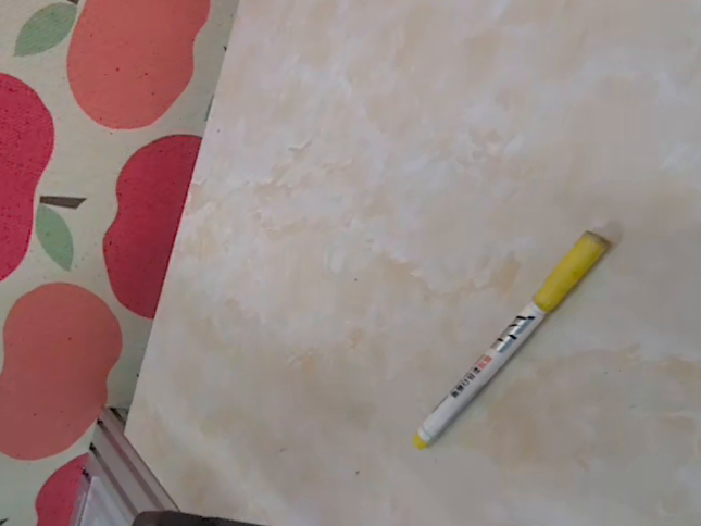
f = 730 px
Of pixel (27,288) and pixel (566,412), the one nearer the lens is pixel (566,412).
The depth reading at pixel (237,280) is 59.7 centimeters.
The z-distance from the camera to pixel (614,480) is 34.6 centimeters.
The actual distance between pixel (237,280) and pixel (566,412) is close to 30.6 centimeters.
